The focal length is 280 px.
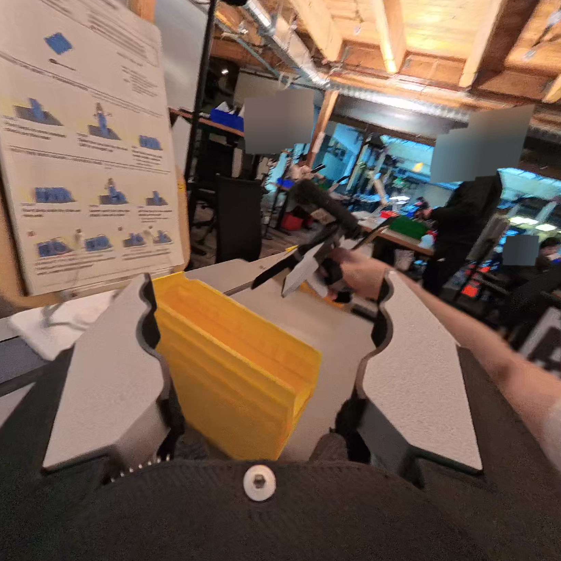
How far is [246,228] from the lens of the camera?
57.23 inches

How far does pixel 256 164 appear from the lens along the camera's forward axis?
3531mm

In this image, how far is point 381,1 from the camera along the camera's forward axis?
351.5 centimetres

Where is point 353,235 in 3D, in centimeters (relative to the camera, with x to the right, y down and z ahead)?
(11.0, -6.8, 43.0)

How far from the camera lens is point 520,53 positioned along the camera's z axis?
14.107 ft

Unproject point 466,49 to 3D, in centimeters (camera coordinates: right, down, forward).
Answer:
(292.9, -365.7, 468.3)

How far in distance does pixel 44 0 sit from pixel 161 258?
376 millimetres

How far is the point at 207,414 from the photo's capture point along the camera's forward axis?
393 millimetres

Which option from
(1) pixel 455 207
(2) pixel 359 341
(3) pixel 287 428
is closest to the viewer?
(3) pixel 287 428

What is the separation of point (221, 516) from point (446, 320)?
46.1cm

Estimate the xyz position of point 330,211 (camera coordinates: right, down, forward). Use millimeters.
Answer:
(71, -100, 412)

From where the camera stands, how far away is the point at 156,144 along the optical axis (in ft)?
1.72

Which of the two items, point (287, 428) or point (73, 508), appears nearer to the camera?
point (73, 508)

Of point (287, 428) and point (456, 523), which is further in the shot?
point (287, 428)

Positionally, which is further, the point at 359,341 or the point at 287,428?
the point at 359,341

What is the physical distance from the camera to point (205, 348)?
1.175 ft

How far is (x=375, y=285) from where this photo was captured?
1.347 feet

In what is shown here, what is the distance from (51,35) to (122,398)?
531 millimetres

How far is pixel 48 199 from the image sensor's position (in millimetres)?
373

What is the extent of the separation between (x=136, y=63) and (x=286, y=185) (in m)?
4.43

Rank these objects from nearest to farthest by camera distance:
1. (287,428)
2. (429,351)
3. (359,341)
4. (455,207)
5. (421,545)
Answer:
(421,545)
(429,351)
(287,428)
(359,341)
(455,207)

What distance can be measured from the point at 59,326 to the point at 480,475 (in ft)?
2.12

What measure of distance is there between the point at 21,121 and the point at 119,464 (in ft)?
1.54
